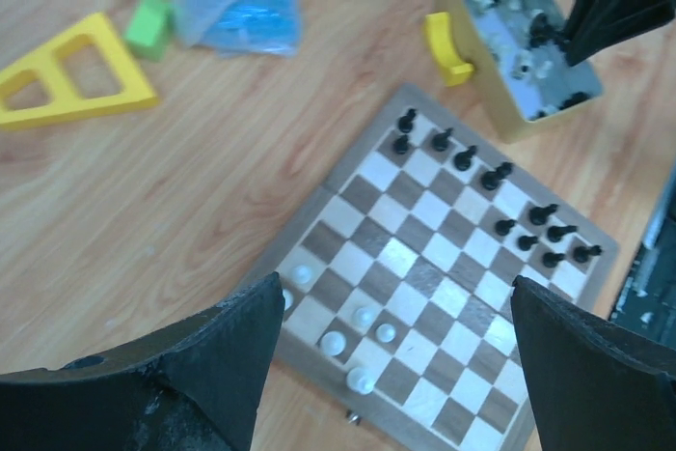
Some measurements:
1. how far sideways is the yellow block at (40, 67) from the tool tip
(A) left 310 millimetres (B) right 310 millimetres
A
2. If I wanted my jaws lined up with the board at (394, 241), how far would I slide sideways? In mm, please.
left 5 millimetres
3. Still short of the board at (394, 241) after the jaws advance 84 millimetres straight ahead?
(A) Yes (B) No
A
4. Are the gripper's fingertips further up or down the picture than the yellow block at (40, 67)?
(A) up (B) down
B
